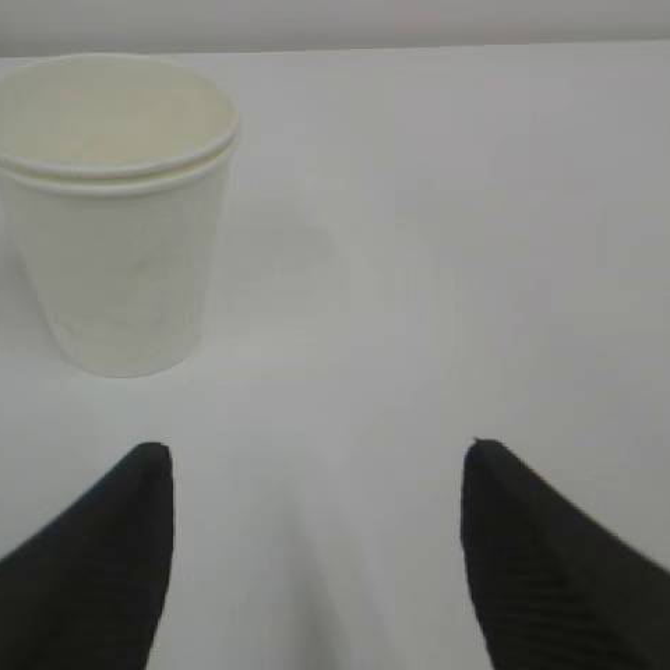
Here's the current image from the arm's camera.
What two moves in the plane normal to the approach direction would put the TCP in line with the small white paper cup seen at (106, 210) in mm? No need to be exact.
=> Left: 56 mm, up: 33 mm
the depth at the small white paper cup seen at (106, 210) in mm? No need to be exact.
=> 183 mm
